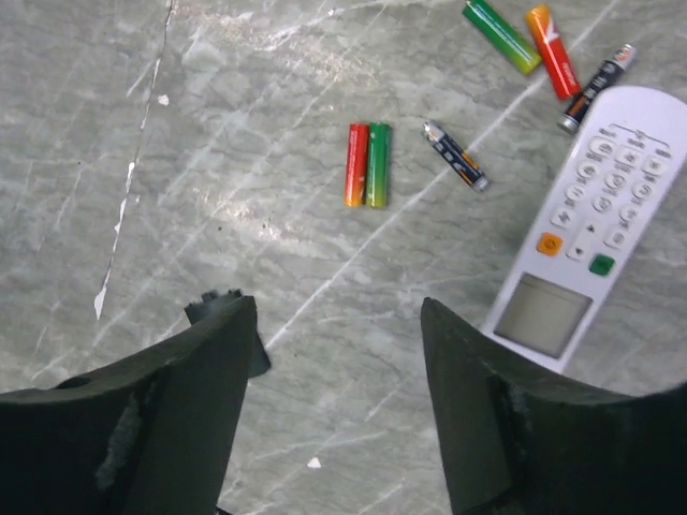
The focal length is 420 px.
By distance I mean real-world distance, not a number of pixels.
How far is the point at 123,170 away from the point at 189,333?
187 millimetres

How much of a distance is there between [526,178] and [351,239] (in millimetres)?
97

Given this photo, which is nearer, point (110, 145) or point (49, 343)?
point (110, 145)

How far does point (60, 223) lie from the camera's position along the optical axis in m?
0.269

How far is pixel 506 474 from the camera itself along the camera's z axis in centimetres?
6.8

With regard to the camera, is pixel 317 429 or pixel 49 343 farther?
pixel 49 343

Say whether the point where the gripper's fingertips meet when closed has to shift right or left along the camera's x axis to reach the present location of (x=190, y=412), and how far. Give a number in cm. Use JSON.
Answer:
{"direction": "left", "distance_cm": 3.0}

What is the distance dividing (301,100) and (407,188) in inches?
2.90

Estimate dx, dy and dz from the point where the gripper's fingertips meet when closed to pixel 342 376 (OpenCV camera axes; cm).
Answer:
(0.0, 5.6, 11.1)

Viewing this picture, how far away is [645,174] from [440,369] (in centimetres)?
14.3

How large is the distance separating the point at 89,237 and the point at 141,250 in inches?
1.44

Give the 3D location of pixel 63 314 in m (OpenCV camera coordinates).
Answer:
(-0.196, 0.041, 0.285)

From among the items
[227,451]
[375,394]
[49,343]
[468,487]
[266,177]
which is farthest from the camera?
[49,343]

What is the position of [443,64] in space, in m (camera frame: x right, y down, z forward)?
(0.046, -0.095, 0.210)

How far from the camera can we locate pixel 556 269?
202mm

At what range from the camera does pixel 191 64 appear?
0.230 m

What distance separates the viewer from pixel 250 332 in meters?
0.144

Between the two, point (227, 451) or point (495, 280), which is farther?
point (495, 280)

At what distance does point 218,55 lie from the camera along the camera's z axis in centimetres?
22.7

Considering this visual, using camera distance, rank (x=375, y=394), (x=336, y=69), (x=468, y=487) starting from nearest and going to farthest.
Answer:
1. (x=468, y=487)
2. (x=336, y=69)
3. (x=375, y=394)

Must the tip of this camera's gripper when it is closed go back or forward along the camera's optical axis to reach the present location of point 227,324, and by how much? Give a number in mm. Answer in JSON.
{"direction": "back", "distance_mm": 30}

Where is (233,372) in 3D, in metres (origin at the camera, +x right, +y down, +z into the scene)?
(-0.035, 0.035, 0.123)

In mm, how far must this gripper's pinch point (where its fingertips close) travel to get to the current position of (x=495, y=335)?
107

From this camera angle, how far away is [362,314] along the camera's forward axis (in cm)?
24.9

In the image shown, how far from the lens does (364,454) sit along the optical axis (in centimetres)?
27.2

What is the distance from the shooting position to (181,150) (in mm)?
243

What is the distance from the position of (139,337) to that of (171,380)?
225mm
